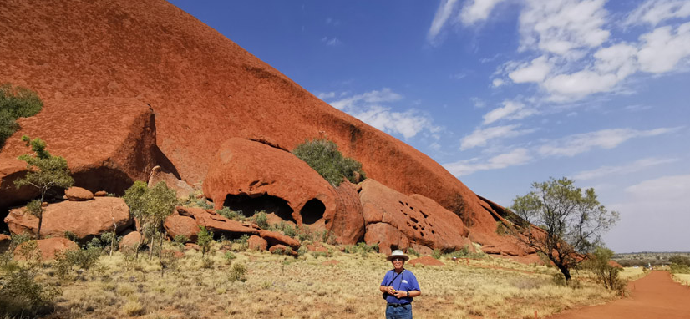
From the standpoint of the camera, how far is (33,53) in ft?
93.5

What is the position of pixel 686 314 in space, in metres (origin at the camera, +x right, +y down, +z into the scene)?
(12.18, 5.53, 12.10)

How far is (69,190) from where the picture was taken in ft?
58.9

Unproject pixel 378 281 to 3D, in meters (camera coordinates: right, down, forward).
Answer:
(1.54, 5.58, 15.37)

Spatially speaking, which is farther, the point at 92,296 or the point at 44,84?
the point at 44,84

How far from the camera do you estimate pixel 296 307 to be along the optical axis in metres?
9.66

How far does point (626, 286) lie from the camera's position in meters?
20.0

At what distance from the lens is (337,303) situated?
10.5 metres

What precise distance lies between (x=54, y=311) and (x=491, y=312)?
37.3 ft

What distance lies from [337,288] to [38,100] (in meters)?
27.7

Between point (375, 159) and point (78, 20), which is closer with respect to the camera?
point (78, 20)

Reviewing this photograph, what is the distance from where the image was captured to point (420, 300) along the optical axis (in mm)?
12163

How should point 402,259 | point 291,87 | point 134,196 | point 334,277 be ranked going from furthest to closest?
point 291,87, point 134,196, point 334,277, point 402,259

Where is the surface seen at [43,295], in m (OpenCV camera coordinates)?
(-7.08, 3.19, 7.88)

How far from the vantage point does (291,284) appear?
514 inches

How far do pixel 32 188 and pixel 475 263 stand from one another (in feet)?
99.9

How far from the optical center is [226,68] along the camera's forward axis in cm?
4018

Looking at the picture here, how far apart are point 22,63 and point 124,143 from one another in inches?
584

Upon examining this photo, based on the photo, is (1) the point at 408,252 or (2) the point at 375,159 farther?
(2) the point at 375,159

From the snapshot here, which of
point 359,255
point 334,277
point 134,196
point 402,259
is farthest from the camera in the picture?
point 359,255

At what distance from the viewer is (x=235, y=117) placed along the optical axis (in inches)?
1471

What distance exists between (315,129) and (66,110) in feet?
82.9

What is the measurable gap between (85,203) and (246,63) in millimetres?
28779
